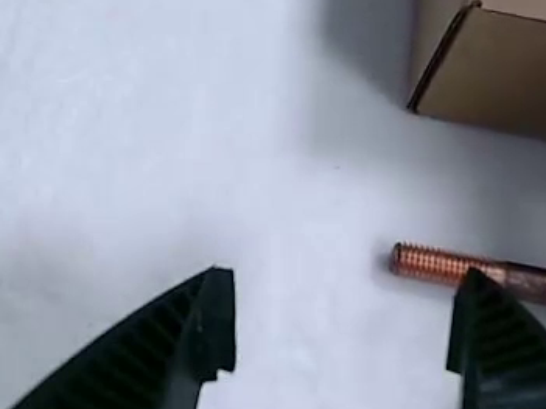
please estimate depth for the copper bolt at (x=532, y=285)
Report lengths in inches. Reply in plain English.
Estimated at 7.3 inches.
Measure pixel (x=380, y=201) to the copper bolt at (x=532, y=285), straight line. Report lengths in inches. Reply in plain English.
Estimated: 1.8 inches.
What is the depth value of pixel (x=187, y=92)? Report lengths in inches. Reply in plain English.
About 8.4 inches from the camera.
